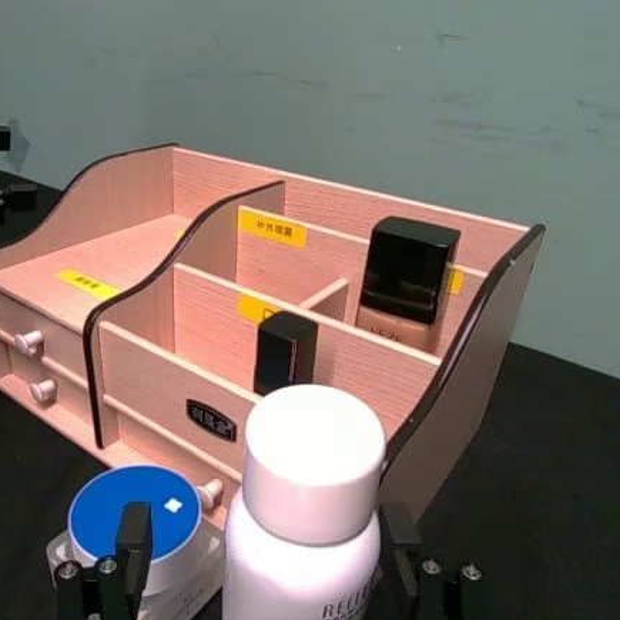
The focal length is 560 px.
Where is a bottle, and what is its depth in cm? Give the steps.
Location: (301, 533)
Opposite edges: (229, 508), (375, 514)
Apparent span = sqrt((375 - 229)^2 + (514 - 508)^2) = 146 px
Physical span: about 3.9 cm
Depth = focal length * physical span / apparent span = 560 * 3.9 / 146 = 15.0 cm
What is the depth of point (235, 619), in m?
0.162
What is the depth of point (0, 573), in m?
0.262
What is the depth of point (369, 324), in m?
0.281
